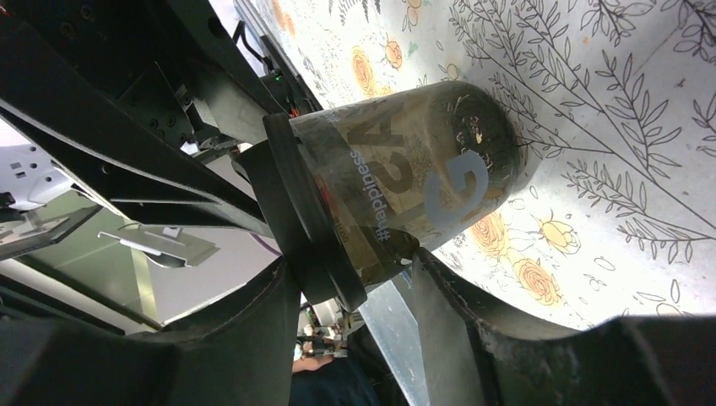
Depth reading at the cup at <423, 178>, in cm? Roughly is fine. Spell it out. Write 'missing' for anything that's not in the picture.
Thirteen centimetres
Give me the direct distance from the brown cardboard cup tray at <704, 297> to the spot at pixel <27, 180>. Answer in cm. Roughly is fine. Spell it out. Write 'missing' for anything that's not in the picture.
missing
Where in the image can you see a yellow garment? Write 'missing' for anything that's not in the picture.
missing
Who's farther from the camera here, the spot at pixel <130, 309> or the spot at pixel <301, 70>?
The spot at pixel <130, 309>
